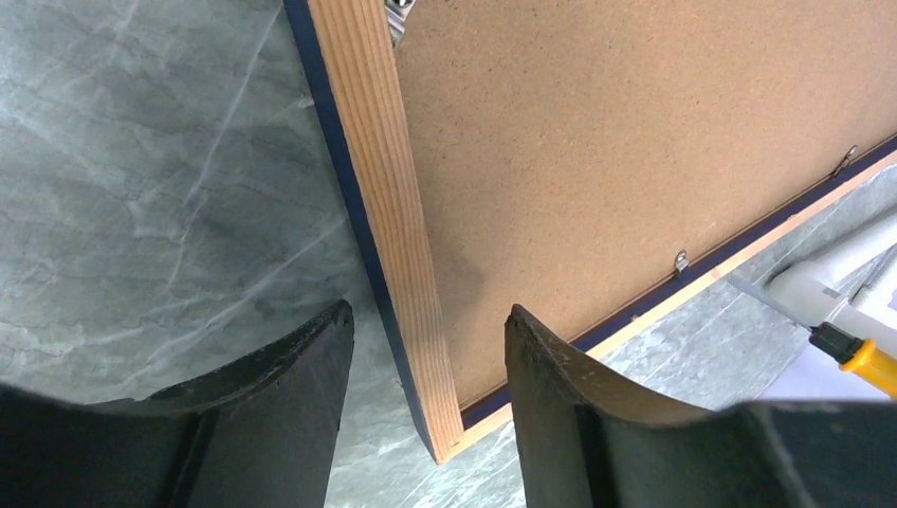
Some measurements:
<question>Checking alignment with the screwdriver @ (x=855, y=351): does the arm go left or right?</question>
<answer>Right.</answer>
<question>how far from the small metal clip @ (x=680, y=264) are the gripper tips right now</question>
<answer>16.1 cm.</answer>
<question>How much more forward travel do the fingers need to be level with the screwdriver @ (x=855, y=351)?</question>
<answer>1.9 cm.</answer>
